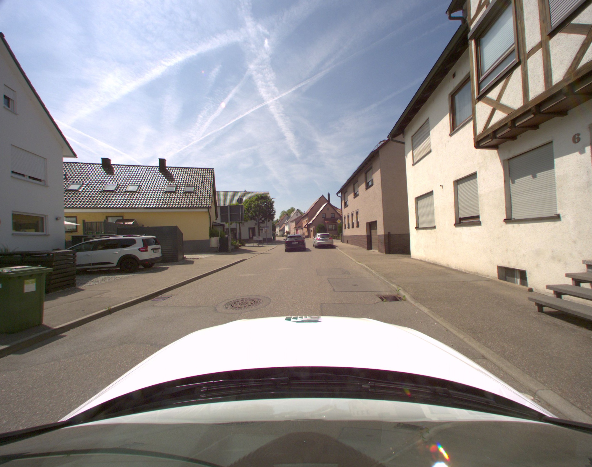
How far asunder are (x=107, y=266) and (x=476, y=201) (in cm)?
1399

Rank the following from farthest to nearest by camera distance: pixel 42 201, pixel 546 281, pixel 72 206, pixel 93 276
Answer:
1. pixel 72 206
2. pixel 42 201
3. pixel 93 276
4. pixel 546 281

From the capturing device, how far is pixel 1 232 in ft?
30.3

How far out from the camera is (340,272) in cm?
822

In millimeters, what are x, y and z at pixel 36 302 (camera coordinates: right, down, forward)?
(-4684, 1245, 3942)

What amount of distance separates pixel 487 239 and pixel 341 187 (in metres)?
18.9

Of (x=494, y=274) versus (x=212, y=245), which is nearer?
(x=494, y=274)

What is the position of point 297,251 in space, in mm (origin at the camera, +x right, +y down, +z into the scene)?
(-203, 1536, 17577)

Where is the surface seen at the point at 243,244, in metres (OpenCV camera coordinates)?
(-7.64, 1.63, 29.77)

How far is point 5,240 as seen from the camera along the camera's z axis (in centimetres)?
936

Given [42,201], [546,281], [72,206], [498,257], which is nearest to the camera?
[546,281]

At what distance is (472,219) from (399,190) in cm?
800

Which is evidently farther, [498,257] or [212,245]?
[212,245]

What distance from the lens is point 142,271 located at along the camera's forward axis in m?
10.1

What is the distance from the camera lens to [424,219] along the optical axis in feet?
31.2

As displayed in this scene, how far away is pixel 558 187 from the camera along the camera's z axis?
4.00 m

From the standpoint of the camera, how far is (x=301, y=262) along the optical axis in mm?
11425

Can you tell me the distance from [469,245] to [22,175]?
18.6 m

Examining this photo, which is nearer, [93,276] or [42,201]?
[93,276]

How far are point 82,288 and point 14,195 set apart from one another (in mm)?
7300

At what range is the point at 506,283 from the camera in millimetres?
5138

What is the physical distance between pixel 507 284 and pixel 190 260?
14.5m

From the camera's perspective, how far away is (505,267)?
5.42 meters
